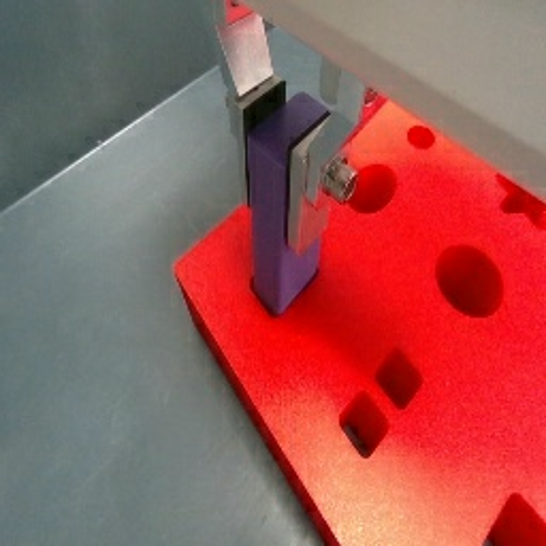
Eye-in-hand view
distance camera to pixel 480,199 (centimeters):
20.2
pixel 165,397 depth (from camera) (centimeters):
21.3
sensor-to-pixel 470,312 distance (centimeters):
19.9
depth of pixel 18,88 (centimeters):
26.6
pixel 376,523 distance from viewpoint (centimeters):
13.5
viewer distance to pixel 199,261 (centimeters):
20.7
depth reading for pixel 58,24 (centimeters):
26.8
